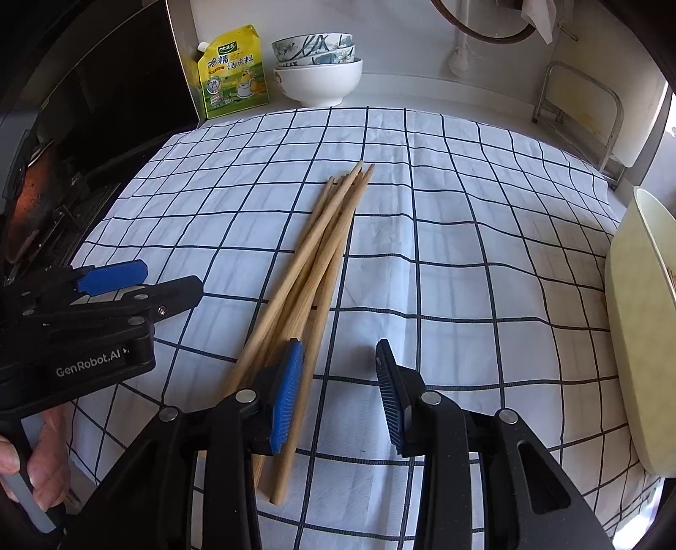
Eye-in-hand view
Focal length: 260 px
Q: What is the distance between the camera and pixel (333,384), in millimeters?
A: 120 millimeters
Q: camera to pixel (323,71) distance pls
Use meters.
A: 0.251 meters
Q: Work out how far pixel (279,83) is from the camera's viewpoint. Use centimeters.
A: 28.0 centimeters
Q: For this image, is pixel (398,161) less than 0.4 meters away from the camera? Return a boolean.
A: True
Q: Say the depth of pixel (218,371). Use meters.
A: 0.126 meters
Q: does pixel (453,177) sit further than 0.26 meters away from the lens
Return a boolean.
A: False
